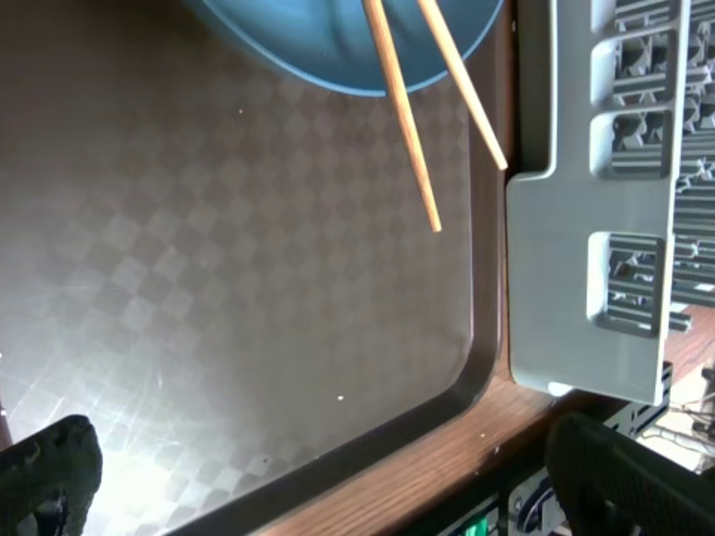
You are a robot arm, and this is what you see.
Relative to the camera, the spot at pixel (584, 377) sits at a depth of 13.7 in.
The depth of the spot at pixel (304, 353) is 10.1 in.
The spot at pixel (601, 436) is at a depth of 3.3 in.
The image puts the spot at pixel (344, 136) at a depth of 9.9 in.
